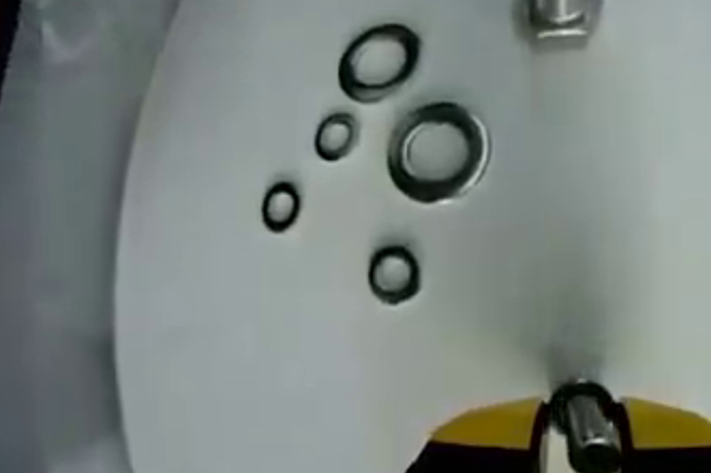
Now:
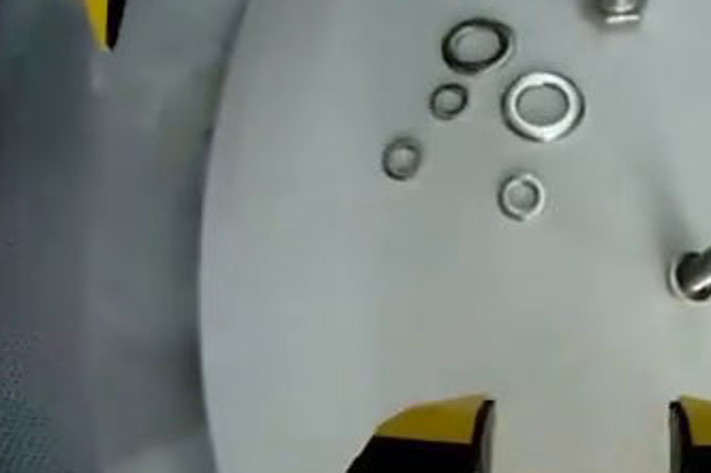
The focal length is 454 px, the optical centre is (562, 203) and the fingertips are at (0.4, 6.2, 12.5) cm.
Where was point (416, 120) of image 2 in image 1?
[299, 159]
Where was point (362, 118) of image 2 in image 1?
[251, 150]
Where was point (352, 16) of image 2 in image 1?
[265, 19]
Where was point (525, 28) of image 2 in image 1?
[440, 42]
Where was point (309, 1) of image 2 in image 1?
[232, 0]
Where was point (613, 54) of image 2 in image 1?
[547, 77]
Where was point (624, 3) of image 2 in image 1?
[565, 11]
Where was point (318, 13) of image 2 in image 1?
[236, 15]
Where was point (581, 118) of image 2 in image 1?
[485, 167]
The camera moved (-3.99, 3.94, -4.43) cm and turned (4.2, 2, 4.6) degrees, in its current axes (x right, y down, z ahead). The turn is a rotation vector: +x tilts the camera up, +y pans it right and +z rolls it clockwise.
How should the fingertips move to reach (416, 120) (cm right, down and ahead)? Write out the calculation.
In image 1: (299, 159)
Lens distortion: too large to triangulate
Depth: about 19.3 cm
Right of the camera: about -6.5 cm
Down from the camera: about -3.7 cm
Offset = (right, down, depth) - fingertips = (-6.5, -3.7, 19.3) - (0.4, 6.2, 12.5) = (-6.9, -9.9, 6.8) cm
If I closed now, would that point be between the fingertips? no
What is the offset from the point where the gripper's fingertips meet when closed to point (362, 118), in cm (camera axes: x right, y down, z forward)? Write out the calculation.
In image 1: (251, 150)
Lens distortion: too large to triangulate
Depth: about 19.4 cm
Right of the camera: about -9.3 cm
Down from the camera: about -4.0 cm
Offset = (right, down, depth) - fingertips = (-9.3, -4.0, 19.4) - (0.4, 6.2, 12.5) = (-9.7, -10.2, 6.9) cm
If I closed now, would that point be between the fingertips? no
